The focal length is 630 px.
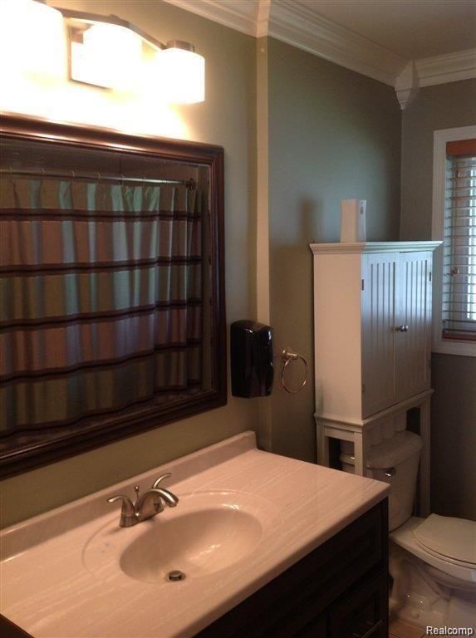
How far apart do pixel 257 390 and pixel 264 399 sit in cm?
15

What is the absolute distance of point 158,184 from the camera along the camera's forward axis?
68.9 inches

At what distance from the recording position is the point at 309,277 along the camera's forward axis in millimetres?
2285

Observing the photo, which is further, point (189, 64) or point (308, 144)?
point (308, 144)

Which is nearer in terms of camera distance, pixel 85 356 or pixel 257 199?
pixel 85 356

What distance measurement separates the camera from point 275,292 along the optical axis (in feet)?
6.98

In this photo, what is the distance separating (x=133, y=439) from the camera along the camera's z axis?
68.4 inches

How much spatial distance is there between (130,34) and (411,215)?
1.69 meters

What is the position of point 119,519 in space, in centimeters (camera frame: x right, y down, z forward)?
(-31, 52, 162)

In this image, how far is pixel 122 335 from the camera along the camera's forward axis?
5.51 ft

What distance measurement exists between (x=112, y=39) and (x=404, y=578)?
2182 mm

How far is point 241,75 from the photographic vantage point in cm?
200

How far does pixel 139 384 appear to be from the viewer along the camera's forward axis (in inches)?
68.8

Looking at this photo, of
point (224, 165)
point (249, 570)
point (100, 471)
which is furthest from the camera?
point (224, 165)

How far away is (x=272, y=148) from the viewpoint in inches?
81.6

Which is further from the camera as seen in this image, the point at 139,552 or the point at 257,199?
the point at 257,199

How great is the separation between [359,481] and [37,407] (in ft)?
3.06

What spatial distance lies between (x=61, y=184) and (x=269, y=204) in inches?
31.1

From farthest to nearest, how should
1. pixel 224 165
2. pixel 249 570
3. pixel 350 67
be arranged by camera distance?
pixel 350 67, pixel 224 165, pixel 249 570

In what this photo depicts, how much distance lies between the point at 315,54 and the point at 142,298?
45.9 inches

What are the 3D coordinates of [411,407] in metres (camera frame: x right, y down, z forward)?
(0.71, 0.36, 2.56)

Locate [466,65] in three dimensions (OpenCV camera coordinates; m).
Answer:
(0.95, -1.05, 2.60)

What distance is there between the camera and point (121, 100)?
1.62 metres
